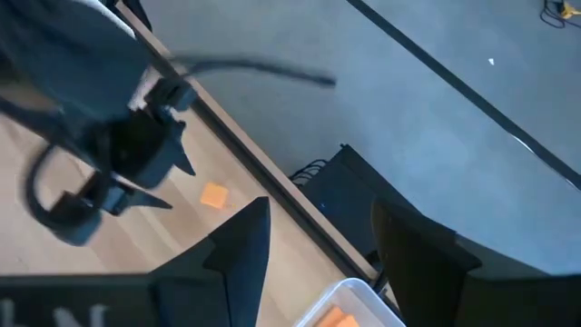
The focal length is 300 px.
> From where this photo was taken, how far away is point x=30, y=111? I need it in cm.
Estimated at 20.7 cm.
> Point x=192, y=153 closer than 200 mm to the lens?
nope
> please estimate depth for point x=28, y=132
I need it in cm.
About 45.8 cm.
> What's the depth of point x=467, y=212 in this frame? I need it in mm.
Somewhere near 1359 mm.
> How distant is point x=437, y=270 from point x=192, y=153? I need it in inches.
I get 17.5 in.
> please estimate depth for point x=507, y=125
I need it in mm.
It's about 1518 mm away.
